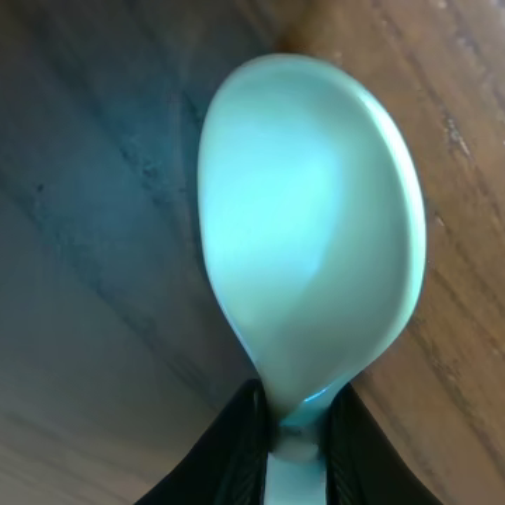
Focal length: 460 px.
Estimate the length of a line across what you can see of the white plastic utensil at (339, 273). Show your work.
True span ≈ 3.4 cm
Edge pixels: (213, 289), (422, 263)
Apparent span = √((422 − 213)² + (289 − 263)²) = 211 px
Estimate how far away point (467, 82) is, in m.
0.06
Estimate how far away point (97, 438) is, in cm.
12.3
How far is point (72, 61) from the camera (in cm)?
6.2
